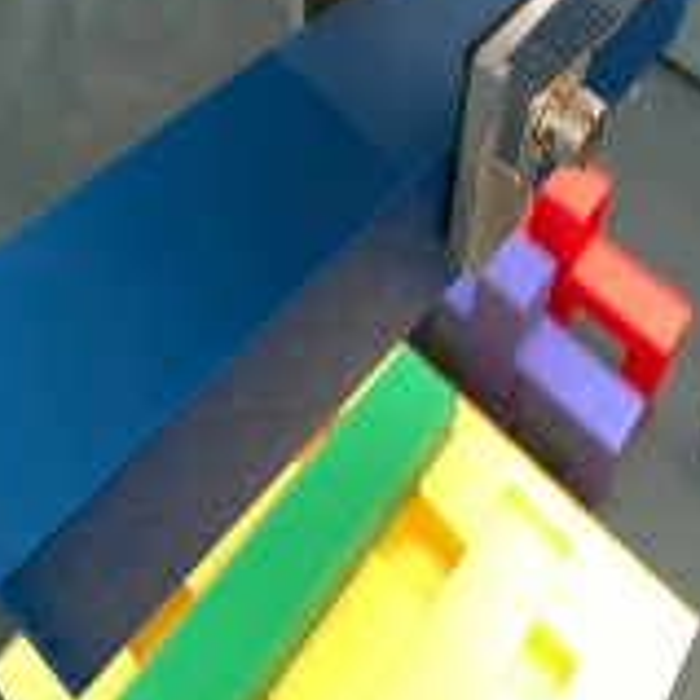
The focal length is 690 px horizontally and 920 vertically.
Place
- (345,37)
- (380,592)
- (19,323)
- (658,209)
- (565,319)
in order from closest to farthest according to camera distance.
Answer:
(19,323) < (345,37) < (380,592) < (565,319) < (658,209)

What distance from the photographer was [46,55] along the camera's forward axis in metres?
0.398

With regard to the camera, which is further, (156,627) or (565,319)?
(565,319)

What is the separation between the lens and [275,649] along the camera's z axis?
29.2 cm

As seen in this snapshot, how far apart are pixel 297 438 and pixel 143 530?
37 mm

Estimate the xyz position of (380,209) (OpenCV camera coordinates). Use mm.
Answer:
(6, -19, 124)

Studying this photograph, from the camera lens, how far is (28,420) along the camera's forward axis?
101 millimetres

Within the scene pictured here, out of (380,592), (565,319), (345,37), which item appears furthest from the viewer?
(565,319)

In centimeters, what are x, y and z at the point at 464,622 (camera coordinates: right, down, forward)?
(5.4, 9.6, 33.0)

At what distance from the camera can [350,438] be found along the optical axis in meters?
0.332

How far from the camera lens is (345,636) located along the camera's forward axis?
0.320 m

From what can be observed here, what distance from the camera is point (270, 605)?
300 mm

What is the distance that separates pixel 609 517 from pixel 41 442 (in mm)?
361

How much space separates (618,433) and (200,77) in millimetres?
307

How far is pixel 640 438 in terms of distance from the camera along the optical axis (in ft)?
1.379

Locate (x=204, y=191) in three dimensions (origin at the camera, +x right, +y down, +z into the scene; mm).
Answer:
(-26, -21, 124)

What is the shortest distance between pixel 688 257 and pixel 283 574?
344 millimetres

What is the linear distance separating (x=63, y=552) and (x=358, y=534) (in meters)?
0.223

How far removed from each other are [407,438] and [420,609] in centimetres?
6.0

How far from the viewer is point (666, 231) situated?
49.2 centimetres

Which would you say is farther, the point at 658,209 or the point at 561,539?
the point at 658,209

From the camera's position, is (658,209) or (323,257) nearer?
(323,257)

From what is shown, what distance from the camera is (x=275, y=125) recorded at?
0.132 metres
